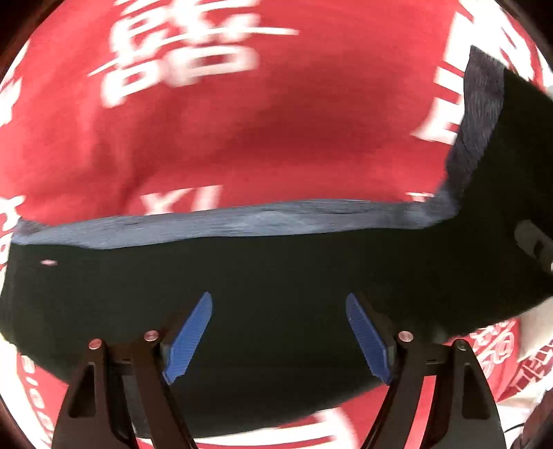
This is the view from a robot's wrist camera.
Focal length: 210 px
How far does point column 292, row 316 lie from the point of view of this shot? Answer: About 157 mm.
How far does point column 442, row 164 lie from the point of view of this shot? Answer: About 254 mm.
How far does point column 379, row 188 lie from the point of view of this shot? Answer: About 237 mm.
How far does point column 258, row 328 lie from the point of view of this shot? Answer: About 151 mm.
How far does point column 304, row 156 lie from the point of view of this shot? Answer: About 234 mm.
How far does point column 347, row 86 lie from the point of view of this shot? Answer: About 153 mm.
